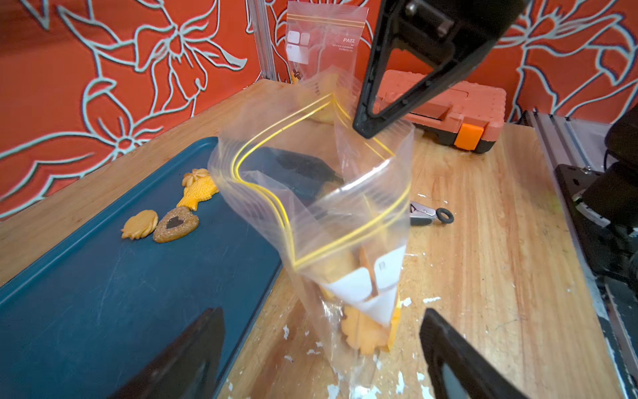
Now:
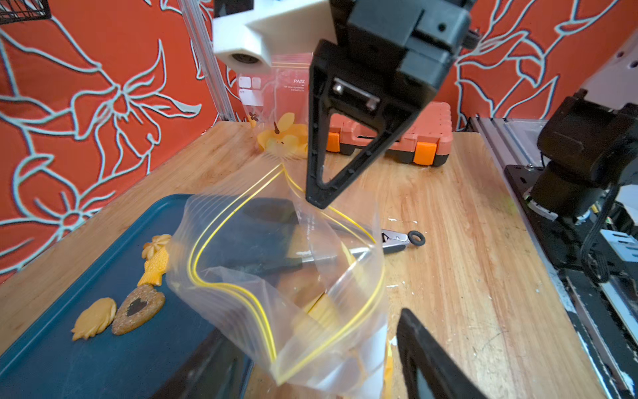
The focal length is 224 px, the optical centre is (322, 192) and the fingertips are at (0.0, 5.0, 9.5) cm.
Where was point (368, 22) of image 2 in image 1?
out of view
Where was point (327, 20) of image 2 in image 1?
out of view
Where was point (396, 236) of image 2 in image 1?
[424, 209]
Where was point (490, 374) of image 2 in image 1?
[499, 352]
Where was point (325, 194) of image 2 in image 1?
[373, 123]
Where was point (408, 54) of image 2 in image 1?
out of view
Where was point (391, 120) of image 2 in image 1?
[460, 50]
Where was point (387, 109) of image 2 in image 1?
[458, 36]
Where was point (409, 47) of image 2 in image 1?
out of view
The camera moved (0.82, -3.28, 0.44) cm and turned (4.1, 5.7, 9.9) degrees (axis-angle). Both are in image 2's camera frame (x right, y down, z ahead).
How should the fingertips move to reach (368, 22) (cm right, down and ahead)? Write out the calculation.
Same point in image 1: out of view, so can't triangulate
Depth ≈ 9.9 cm
Right of the camera ≈ 2.0 cm
Down from the camera ≈ -7.1 cm
From the fingertips = (right, down, depth) - fingertips = (2.0, -7.1, 9.9) - (0.0, 5.0, 9.5) = (2.0, -12.1, 0.4) cm
Would the fingertips close on that exact spot? no
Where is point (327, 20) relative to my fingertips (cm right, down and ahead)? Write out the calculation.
Same point in image 1: out of view, so can't triangulate
Depth ≈ 12.9 cm
Right of the camera ≈ 0.2 cm
Down from the camera ≈ -9.3 cm
From the fingertips = (right, down, depth) - fingertips = (0.2, -9.3, 12.9) - (0.0, 5.0, 9.5) = (0.2, -14.3, 3.4) cm
Would the fingertips close on that exact spot? no
